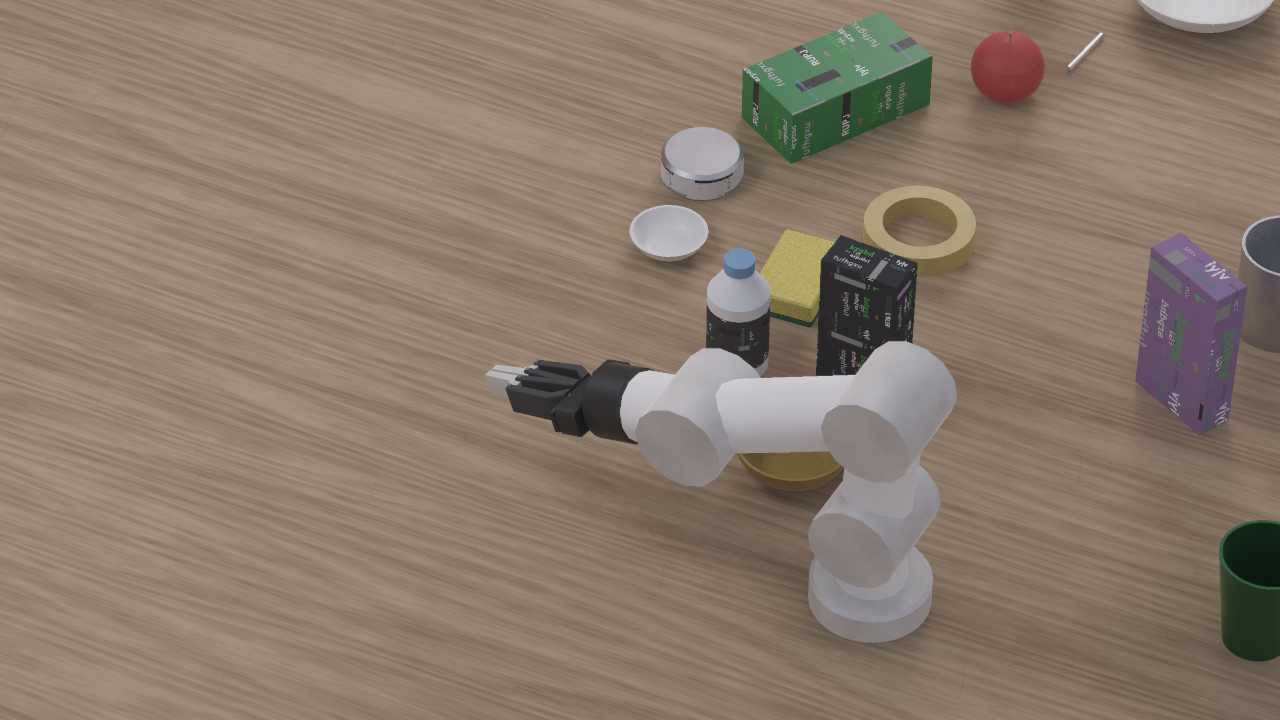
Question: What's the length of the vector from the can at (702, 164) to the bowl at (668, 232)?
Answer: I'd say 0.08 metres.

Question: does the bottle at (739, 310) exceed 3 metres in distance from the camera
Write 1 for yes and 0 for no.
Answer: 1

Question: If I'm looking through this camera, how far away is the can at (702, 164)?
Answer: Maybe 4.03 metres.

Question: How far apart are the box at (862, 304) and the bottle at (739, 310) in real space, point to point?
Answer: Estimated: 0.13 metres.

